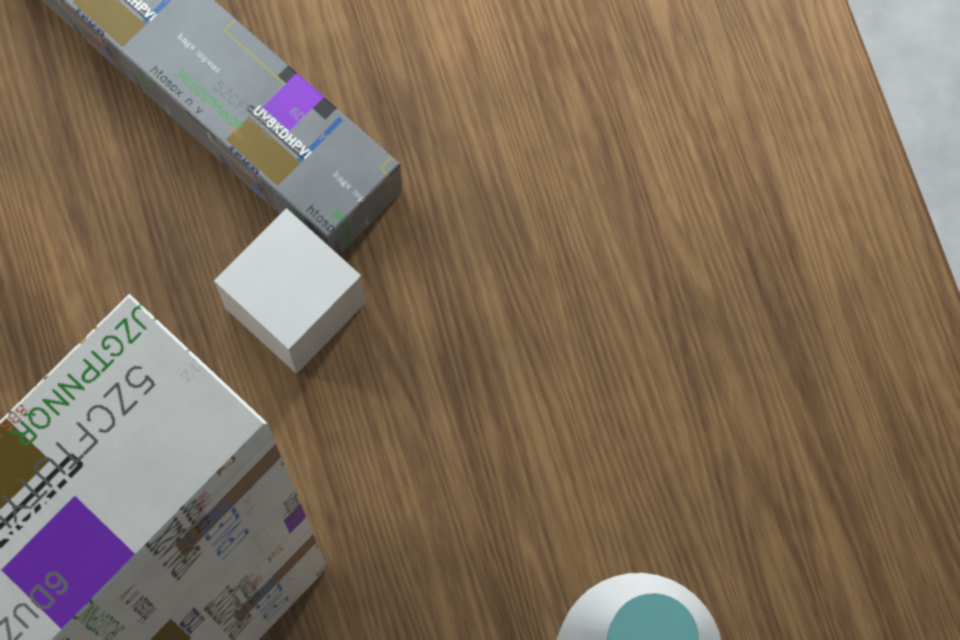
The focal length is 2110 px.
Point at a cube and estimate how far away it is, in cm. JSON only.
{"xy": [291, 290], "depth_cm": 87.9}
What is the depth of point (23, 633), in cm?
59.7
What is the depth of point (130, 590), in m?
0.628
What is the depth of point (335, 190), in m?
0.897
